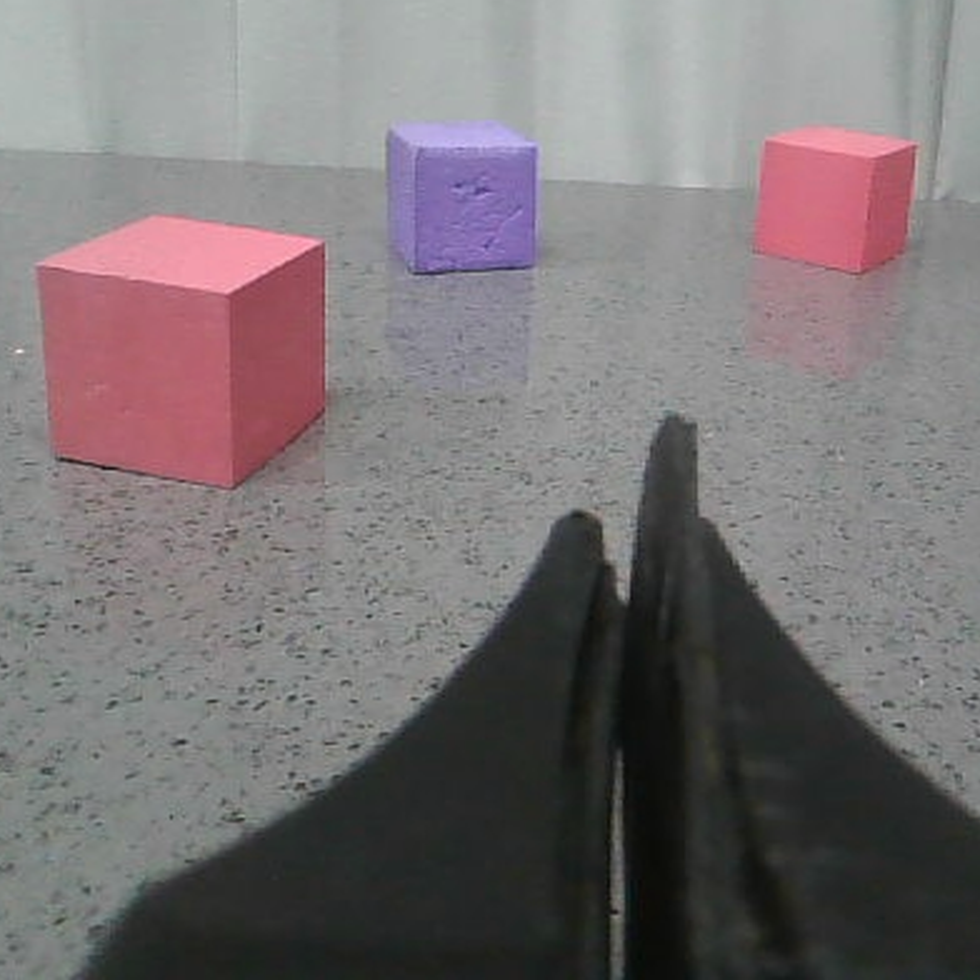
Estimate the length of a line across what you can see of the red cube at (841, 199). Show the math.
Actual span ≈ 8.0 cm
Endpoints: (760, 189), (909, 208)
Span in pixels = √((909 - 760)² + (208 - 189)²) = 150 px
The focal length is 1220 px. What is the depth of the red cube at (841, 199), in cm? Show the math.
Depth = focal length × actual span / span in pixels = 1220 × 8.0 / 150 = 65.1 cm
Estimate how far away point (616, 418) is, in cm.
42.7
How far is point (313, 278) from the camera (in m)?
0.392
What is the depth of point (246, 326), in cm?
35.5
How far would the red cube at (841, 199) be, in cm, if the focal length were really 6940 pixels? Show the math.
Depth = focal length × actual span / span in pixels = 6940 × 8.0 / 150 = 370.1 cm
